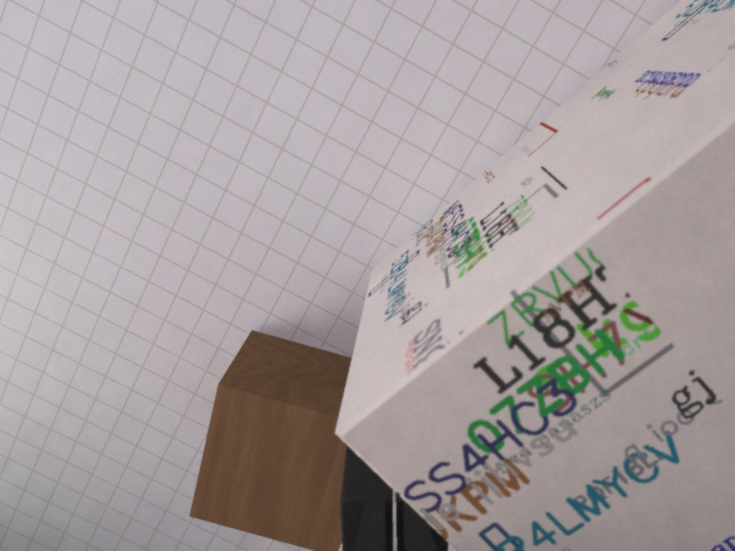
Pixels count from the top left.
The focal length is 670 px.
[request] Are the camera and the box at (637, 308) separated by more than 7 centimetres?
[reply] yes
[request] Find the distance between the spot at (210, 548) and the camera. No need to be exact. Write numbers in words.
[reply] twenty-one centimetres
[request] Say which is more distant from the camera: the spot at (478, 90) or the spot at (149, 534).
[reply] the spot at (149, 534)
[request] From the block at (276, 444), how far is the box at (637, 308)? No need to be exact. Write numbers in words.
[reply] ten centimetres
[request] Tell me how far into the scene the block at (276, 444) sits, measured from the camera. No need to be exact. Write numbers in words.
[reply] sixteen centimetres
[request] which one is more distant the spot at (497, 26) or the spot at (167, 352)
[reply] the spot at (167, 352)
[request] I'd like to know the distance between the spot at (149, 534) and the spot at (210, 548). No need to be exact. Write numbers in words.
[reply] two centimetres
